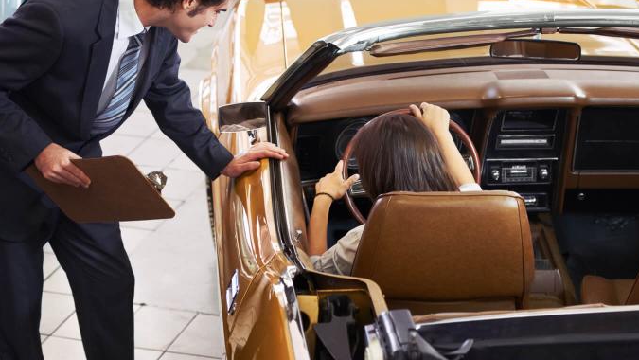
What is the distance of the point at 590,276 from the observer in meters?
3.16

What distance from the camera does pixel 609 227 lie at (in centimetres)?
357

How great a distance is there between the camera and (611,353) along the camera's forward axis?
178 centimetres

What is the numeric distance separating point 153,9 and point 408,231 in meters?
0.89

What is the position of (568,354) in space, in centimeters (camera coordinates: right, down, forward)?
(46, 32, 177)

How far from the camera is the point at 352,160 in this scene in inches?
128

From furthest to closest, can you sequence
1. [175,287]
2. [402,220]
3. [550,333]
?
[175,287], [402,220], [550,333]

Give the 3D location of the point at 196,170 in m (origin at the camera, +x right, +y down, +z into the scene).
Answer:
(-0.62, -0.05, 4.88)

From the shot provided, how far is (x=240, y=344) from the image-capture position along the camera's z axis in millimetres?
2246

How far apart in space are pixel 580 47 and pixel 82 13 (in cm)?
157

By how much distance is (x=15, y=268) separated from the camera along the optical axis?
2727 mm

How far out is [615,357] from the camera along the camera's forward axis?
5.84 ft

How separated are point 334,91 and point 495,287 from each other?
3.65ft

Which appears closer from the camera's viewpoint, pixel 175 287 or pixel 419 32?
pixel 419 32

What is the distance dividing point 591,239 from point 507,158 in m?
0.49

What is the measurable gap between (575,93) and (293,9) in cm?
120

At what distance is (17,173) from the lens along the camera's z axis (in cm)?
262

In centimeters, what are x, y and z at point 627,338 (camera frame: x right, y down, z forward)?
(57, 29, 177)

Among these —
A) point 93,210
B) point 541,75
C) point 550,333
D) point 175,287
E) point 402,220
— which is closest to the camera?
point 550,333

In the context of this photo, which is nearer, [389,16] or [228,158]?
[228,158]

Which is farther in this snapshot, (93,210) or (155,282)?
(155,282)

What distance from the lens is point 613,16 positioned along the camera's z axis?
253cm

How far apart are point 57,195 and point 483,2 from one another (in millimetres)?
1970
